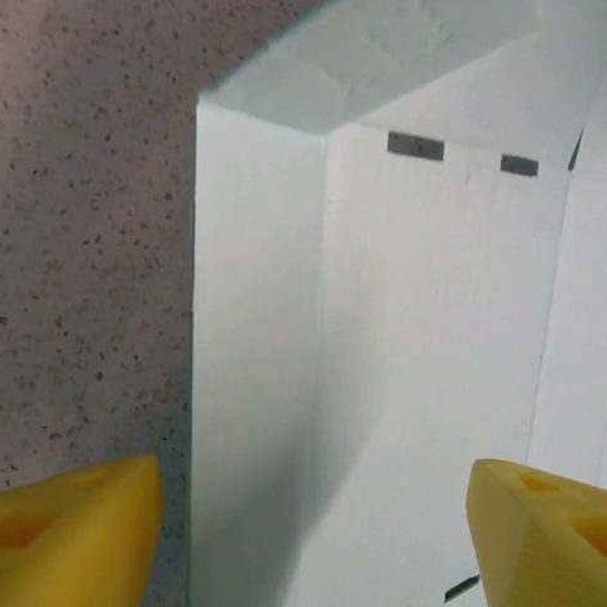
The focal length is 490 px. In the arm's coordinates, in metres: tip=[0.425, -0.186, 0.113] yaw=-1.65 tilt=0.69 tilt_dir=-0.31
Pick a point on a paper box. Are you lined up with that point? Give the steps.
Paper box: at (448, 278)
Spot straight below the gripper: (298, 468)
Gap right in the image ≈ 0.042 m
Gap up in the image ≈ 0.048 m
Image right, in the arm's axes = (cos(yaw), sin(yaw)) = (cos(-1.65), sin(-1.65)) = (-0.079, -0.997)
Image up, in the arm's axes = (-sin(yaw), cos(yaw)) = (0.997, -0.079)
Move = gap right · image right + gap up · image up = 0.042 · (-0.079, -0.997) + 0.048 · (0.997, -0.079) = (0.045, -0.046) m
New position = tip + move = (0.425, -0.186) + (0.045, -0.046) = (0.470, -0.232) m
Distance to move = √(0.045² + (-0.046)²) = 0.064 m
Lined up (within 0.02 m)? 0.064 ≥ 0.02, so no
